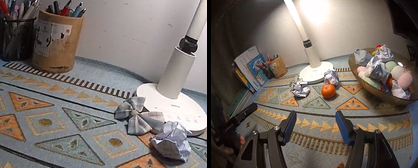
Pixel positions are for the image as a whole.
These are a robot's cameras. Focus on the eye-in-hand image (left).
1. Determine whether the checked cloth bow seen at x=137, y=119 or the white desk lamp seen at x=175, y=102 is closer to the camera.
the checked cloth bow
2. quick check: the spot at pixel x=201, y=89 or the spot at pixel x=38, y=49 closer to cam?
The spot at pixel x=38, y=49 sits closer.
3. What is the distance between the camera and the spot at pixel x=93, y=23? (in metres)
It's roughly 0.415 m from the lens.
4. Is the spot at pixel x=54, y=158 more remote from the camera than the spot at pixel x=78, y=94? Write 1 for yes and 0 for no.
0
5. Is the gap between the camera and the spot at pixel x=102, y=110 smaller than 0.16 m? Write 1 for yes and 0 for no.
0
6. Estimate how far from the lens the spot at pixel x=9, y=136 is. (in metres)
It's 0.203 m away.
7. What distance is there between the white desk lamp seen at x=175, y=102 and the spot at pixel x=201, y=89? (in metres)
~0.129 m
